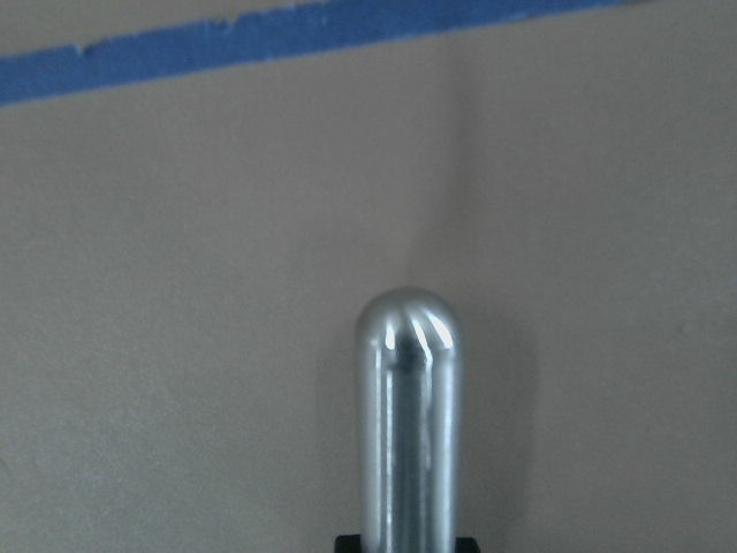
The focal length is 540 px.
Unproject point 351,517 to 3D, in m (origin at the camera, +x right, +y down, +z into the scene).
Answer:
(-0.005, 0.073, 0.164)

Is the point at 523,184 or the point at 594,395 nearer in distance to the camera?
the point at 523,184

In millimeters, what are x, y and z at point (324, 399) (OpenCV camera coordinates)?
(-13, 33, 149)

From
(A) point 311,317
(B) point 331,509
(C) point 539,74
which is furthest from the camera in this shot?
(B) point 331,509

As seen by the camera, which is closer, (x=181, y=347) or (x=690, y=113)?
(x=690, y=113)

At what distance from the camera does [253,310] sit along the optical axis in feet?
0.459

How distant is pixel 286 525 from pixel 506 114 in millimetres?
135

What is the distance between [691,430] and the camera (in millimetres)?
150

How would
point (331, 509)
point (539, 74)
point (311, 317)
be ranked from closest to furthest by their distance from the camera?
point (539, 74) < point (311, 317) < point (331, 509)

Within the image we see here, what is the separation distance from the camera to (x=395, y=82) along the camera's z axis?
119mm

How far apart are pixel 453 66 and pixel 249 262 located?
0.219 feet

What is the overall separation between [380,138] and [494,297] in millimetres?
49

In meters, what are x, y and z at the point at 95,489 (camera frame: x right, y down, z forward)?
(-0.084, 0.064, 0.163)

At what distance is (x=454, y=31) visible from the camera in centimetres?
11.5

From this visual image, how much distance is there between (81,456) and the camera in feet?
0.520

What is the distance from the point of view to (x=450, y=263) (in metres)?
0.134

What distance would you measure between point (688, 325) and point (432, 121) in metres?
0.085

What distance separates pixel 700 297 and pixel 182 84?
0.136m

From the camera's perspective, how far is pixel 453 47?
0.116 m

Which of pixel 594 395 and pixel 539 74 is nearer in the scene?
pixel 539 74

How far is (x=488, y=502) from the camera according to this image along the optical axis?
16.1cm

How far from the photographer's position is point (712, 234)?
0.130 meters

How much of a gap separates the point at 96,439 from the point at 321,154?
107 millimetres
